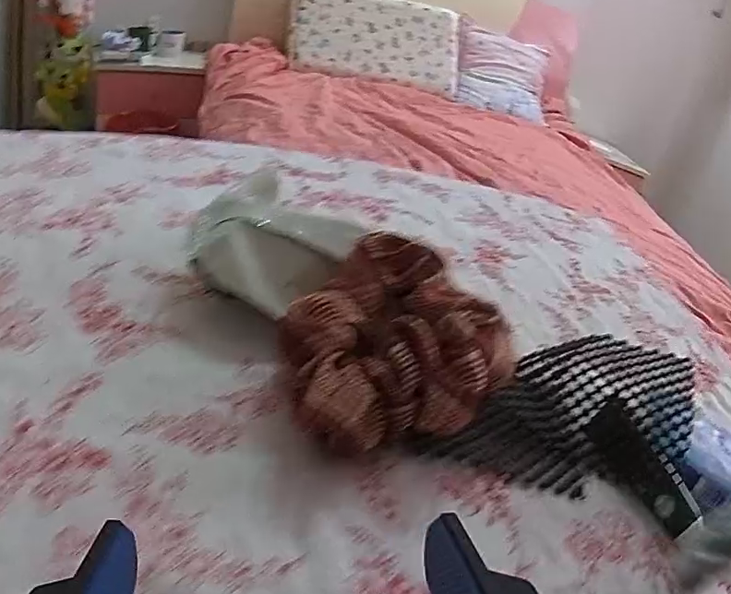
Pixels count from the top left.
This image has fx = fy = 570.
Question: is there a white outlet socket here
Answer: no

Question: Point to a nightstand.
Answer: (149, 85)

